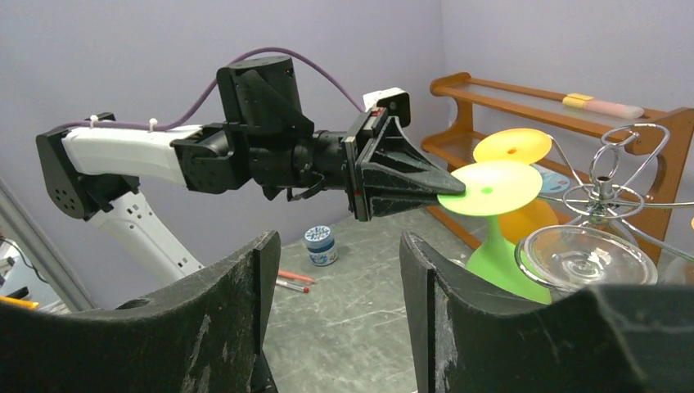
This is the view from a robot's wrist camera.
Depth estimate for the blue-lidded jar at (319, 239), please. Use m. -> Roughly 0.784 m
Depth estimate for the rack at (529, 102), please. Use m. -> Roughly 0.633 m
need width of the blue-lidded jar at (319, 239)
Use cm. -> Roughly 6.0 cm
